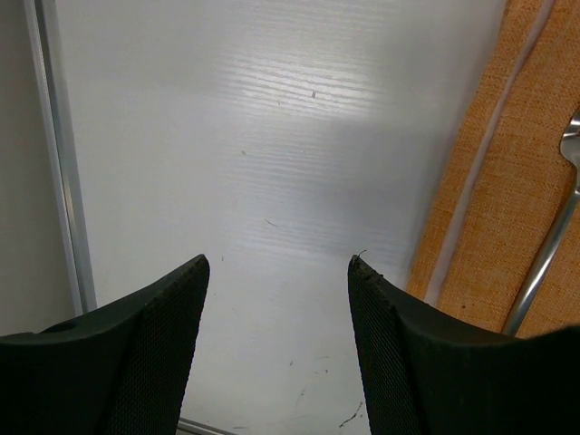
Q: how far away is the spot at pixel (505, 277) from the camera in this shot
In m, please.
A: Roughly 0.230 meters.
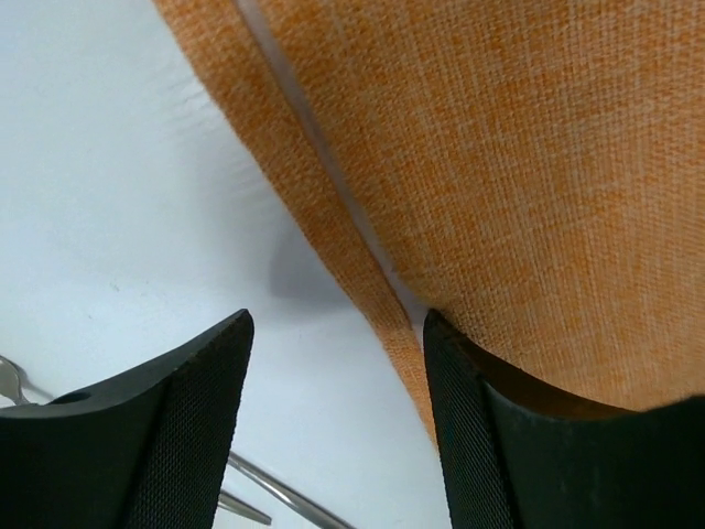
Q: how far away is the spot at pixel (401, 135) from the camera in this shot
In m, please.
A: Roughly 0.108 meters.
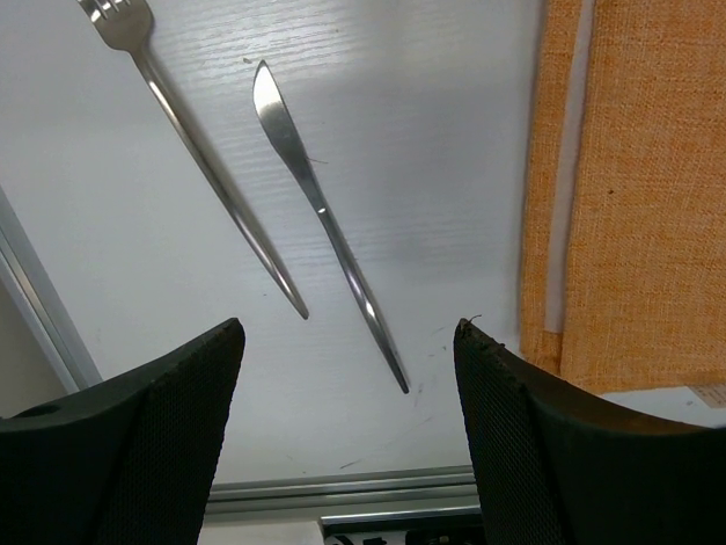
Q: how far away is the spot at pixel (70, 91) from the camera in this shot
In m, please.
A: Roughly 0.221 meters.
